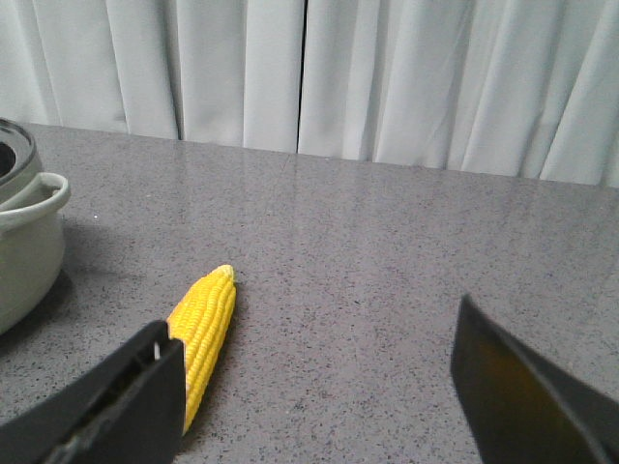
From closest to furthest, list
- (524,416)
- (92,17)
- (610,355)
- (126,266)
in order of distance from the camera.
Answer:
(524,416) < (610,355) < (126,266) < (92,17)

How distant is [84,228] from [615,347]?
21.96 inches

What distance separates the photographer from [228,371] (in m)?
0.383

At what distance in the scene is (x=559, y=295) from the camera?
50.1 centimetres

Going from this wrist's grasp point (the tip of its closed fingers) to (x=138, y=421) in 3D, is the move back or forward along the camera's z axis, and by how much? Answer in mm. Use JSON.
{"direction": "back", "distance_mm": 25}

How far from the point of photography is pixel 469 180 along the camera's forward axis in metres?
0.738

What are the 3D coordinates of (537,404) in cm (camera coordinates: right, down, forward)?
(3.7, 3.0, 7.7)

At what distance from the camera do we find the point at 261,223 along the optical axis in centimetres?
58.4

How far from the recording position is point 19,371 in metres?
0.369

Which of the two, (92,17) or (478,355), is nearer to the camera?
(478,355)

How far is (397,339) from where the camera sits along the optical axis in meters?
0.426

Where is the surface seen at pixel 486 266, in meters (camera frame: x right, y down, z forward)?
(0.202, 0.051, 0.538)

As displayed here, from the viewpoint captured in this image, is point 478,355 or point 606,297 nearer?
point 478,355

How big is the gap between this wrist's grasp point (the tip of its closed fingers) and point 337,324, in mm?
329

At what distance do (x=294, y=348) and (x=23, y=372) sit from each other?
21.1cm

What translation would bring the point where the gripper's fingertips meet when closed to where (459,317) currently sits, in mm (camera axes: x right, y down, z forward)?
(32, -10, -6)

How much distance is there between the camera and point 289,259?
0.521m

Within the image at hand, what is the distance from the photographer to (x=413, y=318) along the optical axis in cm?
45.2

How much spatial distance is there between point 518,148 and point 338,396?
535 millimetres

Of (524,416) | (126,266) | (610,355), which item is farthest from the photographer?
(126,266)

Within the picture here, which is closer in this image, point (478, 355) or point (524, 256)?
point (478, 355)

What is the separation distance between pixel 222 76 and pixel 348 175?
25.0 cm

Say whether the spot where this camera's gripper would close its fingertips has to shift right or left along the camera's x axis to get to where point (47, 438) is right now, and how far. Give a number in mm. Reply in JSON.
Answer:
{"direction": "left", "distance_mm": 40}

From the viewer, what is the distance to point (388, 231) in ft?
1.931

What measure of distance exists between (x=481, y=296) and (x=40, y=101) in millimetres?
744

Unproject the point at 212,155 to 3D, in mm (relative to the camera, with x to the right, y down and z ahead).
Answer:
(-149, -104, 753)

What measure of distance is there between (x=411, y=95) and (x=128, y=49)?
43.4 cm
